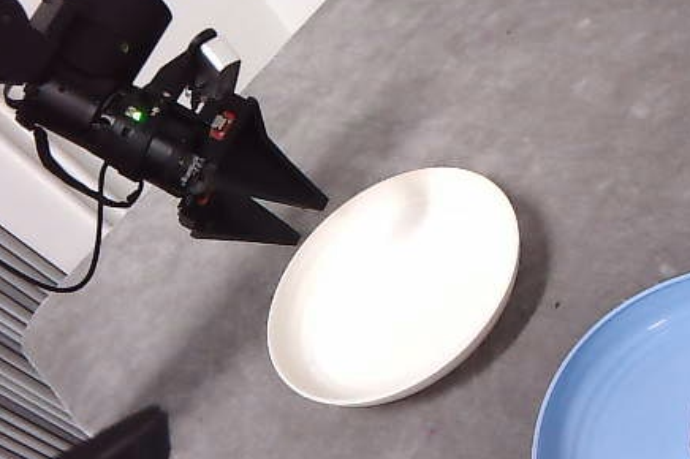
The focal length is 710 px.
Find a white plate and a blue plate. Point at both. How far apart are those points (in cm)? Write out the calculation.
White plate: at (394, 282), depth ≈ 51.4 cm
Blue plate: at (652, 432), depth ≈ 35.6 cm
Difference across the image ≈ 15.3 cm
Depth difference = 51.4 - 35.6 = 15.8 cm
Distance = √(difference across the image² + depth difference²) = √(15.3² + 15.8²) = 22.0 cm
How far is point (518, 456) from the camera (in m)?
0.391
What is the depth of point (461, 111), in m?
0.609
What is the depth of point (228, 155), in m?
0.457
